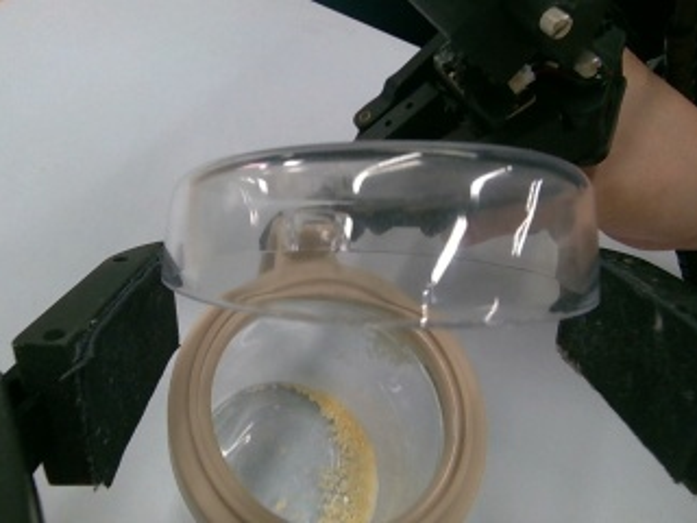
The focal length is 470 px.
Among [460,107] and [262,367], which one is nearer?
[460,107]

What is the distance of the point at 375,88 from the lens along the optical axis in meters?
0.363

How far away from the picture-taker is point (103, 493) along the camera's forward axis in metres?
0.168

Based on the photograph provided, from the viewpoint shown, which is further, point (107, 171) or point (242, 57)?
point (242, 57)

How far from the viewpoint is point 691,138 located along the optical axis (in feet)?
0.556

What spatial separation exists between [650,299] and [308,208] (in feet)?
0.193

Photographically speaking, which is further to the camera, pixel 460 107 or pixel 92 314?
pixel 460 107

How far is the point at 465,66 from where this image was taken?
164 millimetres

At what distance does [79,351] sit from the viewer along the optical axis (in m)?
0.065

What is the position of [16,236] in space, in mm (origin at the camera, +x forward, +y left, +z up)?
(217, 160, 12)

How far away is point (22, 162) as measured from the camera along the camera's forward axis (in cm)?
24.2

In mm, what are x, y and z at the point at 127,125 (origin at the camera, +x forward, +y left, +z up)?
(277, 133, 82)

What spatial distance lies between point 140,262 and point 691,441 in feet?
0.314

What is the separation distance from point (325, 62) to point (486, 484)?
30.7cm

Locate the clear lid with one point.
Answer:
(382, 234)

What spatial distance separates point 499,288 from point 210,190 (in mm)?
54

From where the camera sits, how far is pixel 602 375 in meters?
0.092

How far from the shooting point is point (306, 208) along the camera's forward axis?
8.0 centimetres

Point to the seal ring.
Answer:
[327,419]
